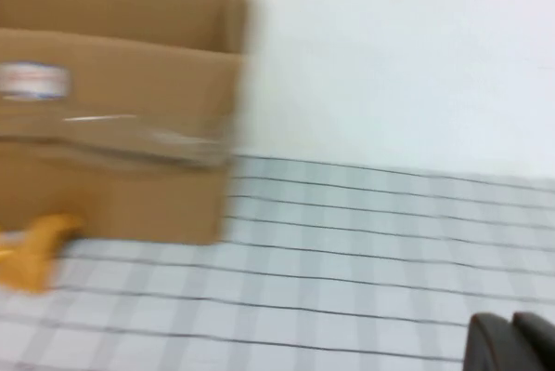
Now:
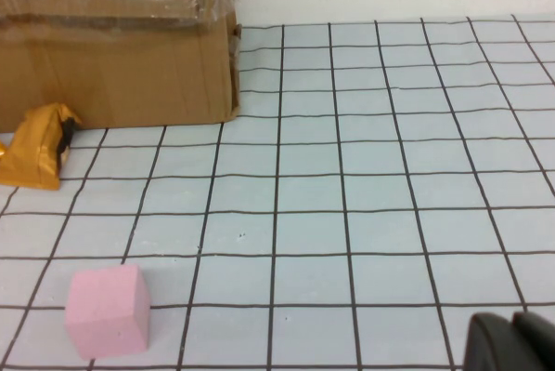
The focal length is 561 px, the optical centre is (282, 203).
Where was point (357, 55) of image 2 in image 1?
[332, 195]
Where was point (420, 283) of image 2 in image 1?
out of view
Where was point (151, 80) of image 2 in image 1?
[151, 204]
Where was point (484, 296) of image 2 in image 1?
out of view
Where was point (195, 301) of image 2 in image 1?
out of view
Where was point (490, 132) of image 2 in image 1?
[443, 283]
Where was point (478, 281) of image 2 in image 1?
out of view
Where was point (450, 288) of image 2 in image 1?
out of view
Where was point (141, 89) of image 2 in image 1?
[140, 210]
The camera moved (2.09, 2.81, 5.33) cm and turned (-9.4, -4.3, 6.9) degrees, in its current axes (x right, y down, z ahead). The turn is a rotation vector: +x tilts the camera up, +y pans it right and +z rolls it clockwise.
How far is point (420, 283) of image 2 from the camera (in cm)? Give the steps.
In image 1: out of view, so can't triangulate
Depth ≈ 37.4 cm
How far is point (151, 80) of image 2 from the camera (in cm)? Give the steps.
In image 1: (151, 204)
Lens distortion: small
Without the rotation = (151, 204) rotated by (9.4, 4.3, -6.9) degrees = (189, 125)
Disparity in y = 125 − 80 = 45 px
Pixels from centre = 125 − 203 = -78 px
Depth = (focal length × move down − pixels from centre × move ahead) ÷ disparity = (561 × 2.81 − (-78) × 5.33) ÷ 45 = (1576.41 − (-415.74)) ÷ 45 = 1992.15 ÷ 45 = 44.3 cm
